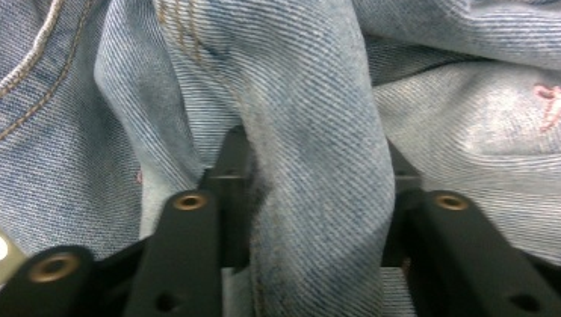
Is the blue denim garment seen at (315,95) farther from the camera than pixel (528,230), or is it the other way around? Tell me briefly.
Pixel (528,230) is deeper.
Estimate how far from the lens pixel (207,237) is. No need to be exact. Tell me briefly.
Roughly 7 centimeters.
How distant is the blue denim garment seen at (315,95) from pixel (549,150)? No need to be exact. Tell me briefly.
roughly 10 centimeters
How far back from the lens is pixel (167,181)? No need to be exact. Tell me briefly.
12 centimeters or so.
